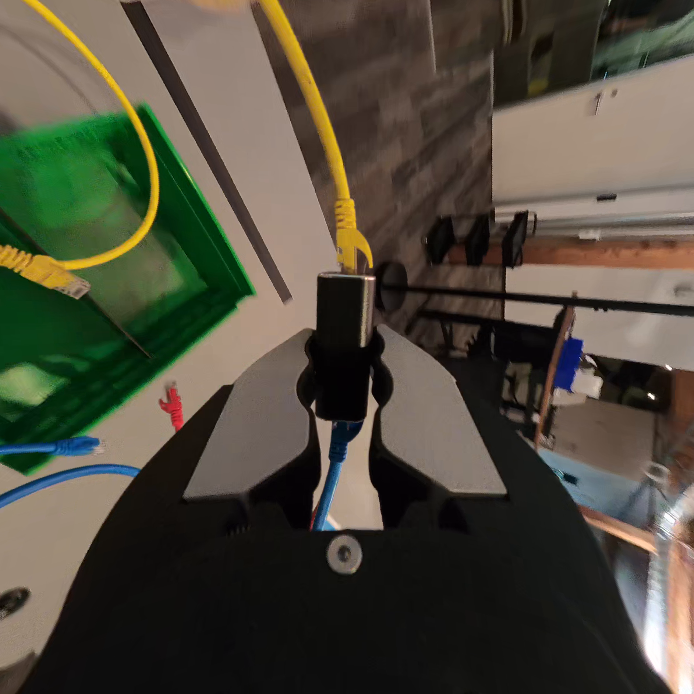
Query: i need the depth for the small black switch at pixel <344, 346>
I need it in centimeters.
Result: Around 11.3 centimeters
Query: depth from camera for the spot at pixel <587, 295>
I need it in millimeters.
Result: Around 4332 millimeters
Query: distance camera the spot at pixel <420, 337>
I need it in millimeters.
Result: Around 2806 millimeters
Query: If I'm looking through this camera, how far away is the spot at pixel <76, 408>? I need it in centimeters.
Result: Around 30.5 centimeters
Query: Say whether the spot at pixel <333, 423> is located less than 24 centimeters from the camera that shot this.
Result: Yes
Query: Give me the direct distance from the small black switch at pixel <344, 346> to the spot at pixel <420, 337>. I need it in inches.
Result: Around 109.6 inches
